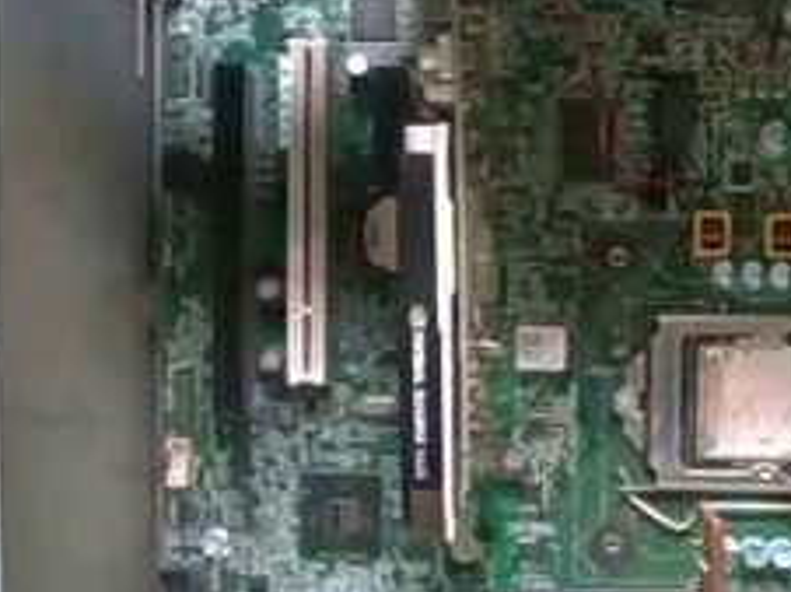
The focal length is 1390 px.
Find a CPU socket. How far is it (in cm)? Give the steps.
Position in the image: (743, 404)
Endpoints: (759, 317), (759, 499)
Span in the image = 499 - 317 = 182 px
True span ≈ 4.8 cm
Depth = focal length · true span / span in the image = 1390 · 4.8 / 182 = 36.7 cm
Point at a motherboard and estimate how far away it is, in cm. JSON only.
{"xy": [547, 278], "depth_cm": 36.7}
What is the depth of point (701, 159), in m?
0.36
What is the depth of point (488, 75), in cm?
36.2
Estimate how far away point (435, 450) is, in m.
0.30
